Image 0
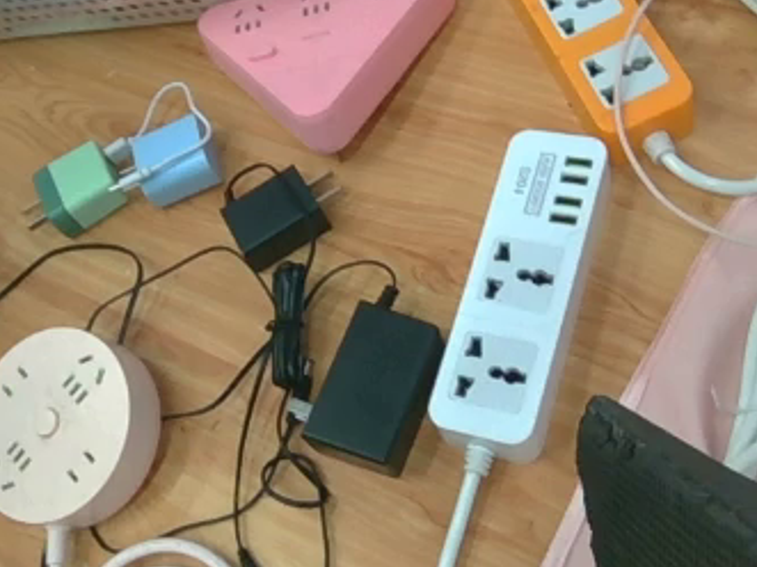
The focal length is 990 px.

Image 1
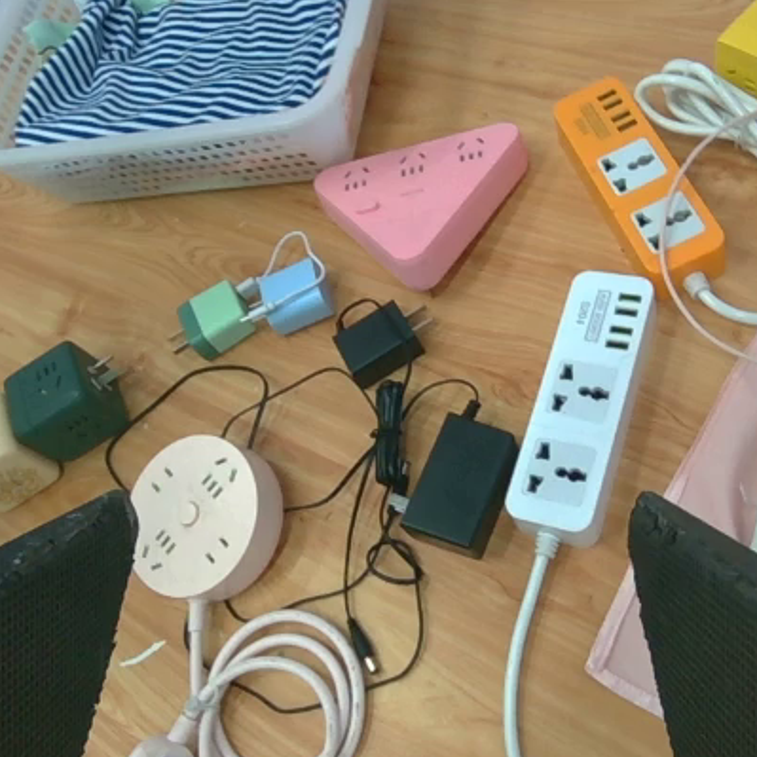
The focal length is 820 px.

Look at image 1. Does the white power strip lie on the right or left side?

right

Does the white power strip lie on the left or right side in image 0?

right

